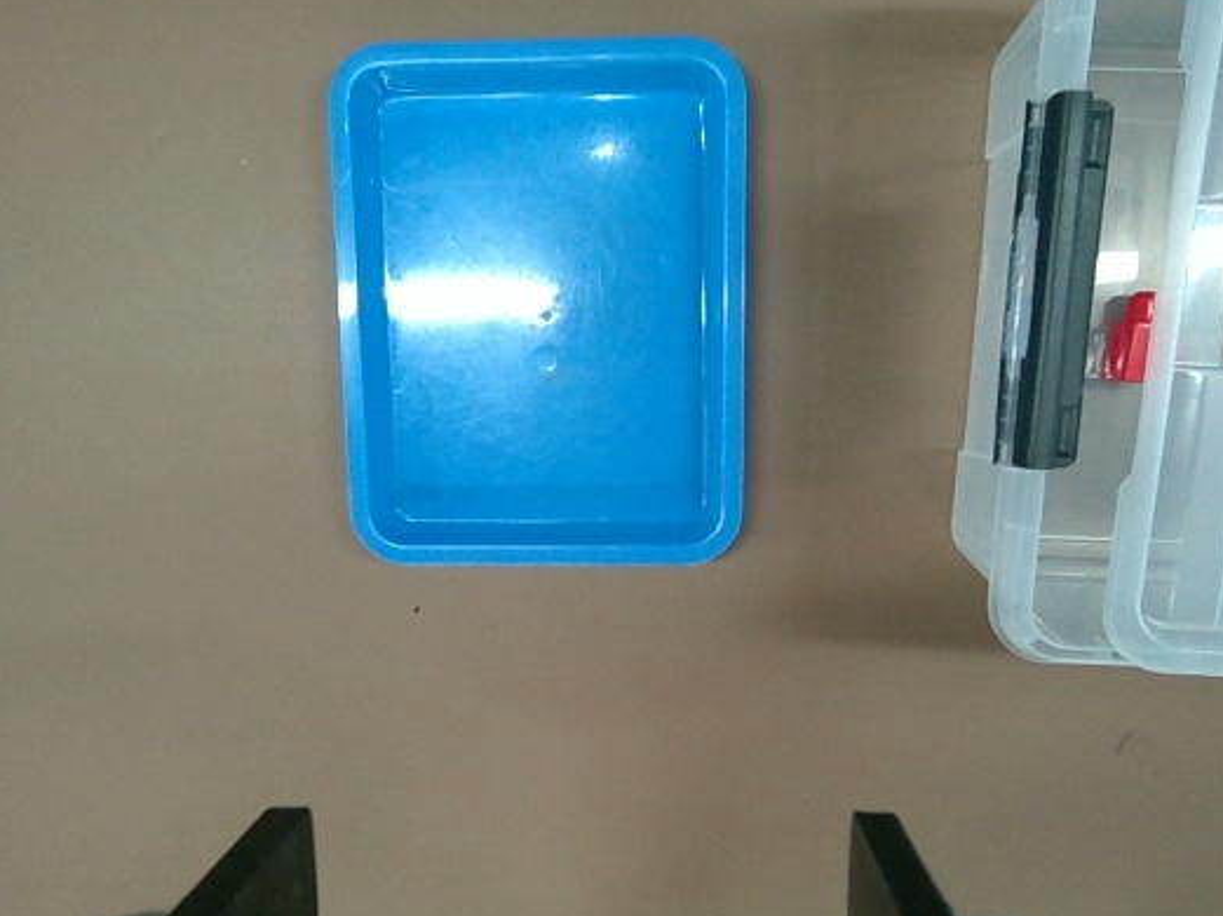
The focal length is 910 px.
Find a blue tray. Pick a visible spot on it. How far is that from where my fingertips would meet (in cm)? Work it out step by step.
Where the fingertips would meet: at (581, 866), depth ≈ 16.4 cm
Blue tray: at (541, 196), depth ≈ 60.0 cm
Ahead = object depth − fingertip depth = 60.0 − 16.4 = 43.6 cm
Right of the fingertips ≈ -5.4 cm
Down from the fingertips ≈ -27.8 cm
Total distance = √(ahead² + right² + down²) = √(43.6² + (-5.4)² + (-27.8)²) = 52.0 cm
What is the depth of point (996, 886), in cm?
68.0
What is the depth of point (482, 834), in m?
0.683
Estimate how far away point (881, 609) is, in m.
0.644
